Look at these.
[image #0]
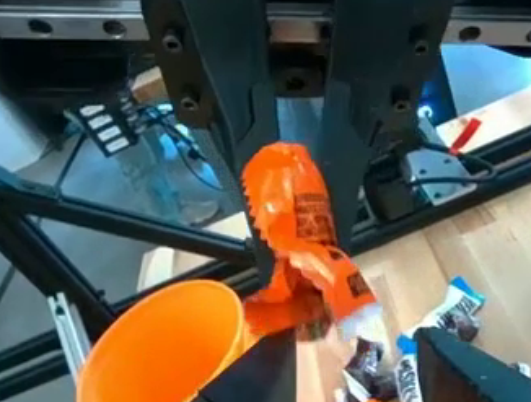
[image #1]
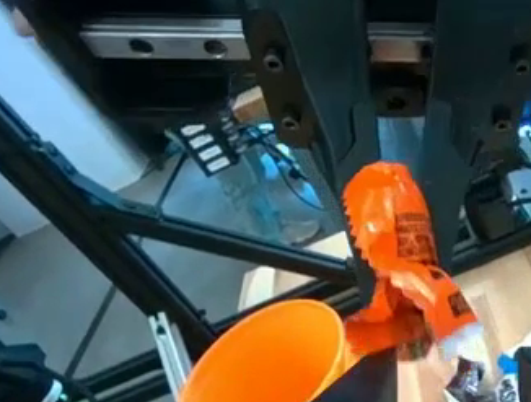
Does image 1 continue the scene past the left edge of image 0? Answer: yes
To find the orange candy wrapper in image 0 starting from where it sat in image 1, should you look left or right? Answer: left
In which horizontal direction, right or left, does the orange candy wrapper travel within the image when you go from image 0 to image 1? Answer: right
